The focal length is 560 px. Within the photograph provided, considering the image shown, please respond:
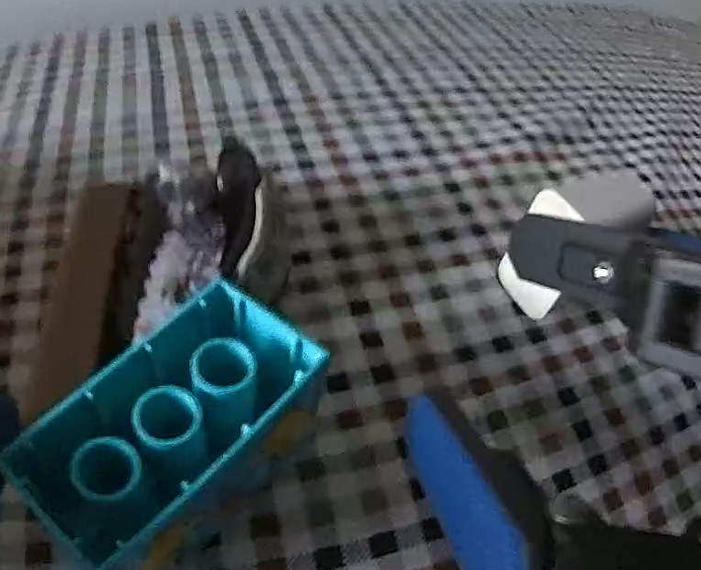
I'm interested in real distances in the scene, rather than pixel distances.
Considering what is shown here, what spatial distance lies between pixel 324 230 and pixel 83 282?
0.287 feet

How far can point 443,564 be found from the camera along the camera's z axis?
0.127m

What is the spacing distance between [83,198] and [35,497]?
100 millimetres

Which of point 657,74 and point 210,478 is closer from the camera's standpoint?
point 210,478

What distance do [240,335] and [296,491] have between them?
43mm

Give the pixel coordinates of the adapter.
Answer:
(589, 206)

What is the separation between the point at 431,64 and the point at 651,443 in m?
0.226

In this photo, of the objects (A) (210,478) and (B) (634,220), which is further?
(B) (634,220)

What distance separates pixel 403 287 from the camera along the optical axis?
0.183m

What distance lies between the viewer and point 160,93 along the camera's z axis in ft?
0.791

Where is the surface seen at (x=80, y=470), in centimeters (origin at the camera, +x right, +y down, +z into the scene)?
(-4.7, 3.5, 9.0)

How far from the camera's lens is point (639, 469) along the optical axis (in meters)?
0.150

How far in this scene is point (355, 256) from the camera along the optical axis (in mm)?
189

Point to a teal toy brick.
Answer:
[168,444]

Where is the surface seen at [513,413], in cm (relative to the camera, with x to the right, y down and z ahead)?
(4.9, 3.7, 15.8)

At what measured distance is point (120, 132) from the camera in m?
0.217

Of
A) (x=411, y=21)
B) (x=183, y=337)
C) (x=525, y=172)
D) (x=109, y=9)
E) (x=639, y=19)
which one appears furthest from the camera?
(x=639, y=19)

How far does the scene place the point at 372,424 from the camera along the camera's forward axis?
14.9 centimetres

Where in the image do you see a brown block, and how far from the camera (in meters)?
[81, 297], 0.132 meters

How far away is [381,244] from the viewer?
195mm
